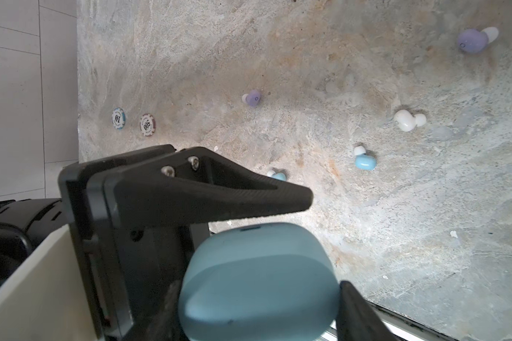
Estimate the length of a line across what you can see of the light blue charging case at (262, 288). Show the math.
Real size ~ 5.5 cm
Opposite edges: (178, 302), (335, 277)
Apparent size = sqrt((335 - 178)**2 + (302 - 277)**2) = 159 px
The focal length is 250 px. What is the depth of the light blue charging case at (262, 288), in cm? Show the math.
Distance = focal length * real size / apparent size = 250 * 5.5 / 159 = 8.6 cm
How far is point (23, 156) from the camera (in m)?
0.574
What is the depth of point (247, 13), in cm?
33.8
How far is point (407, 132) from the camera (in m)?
0.258
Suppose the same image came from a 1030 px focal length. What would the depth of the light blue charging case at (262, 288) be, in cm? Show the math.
Distance = focal length * real size / apparent size = 1030 * 5.5 / 159 = 35.6 cm
